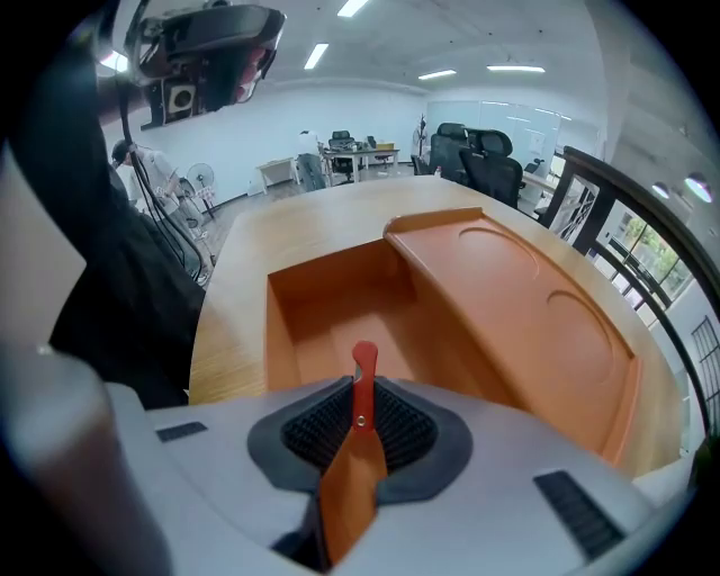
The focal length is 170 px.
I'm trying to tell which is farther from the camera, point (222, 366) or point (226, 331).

point (226, 331)

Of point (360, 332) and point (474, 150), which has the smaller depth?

point (360, 332)

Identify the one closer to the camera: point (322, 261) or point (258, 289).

point (322, 261)

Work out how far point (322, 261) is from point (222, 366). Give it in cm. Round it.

around 16 cm

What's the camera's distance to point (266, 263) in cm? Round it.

around 26 cm

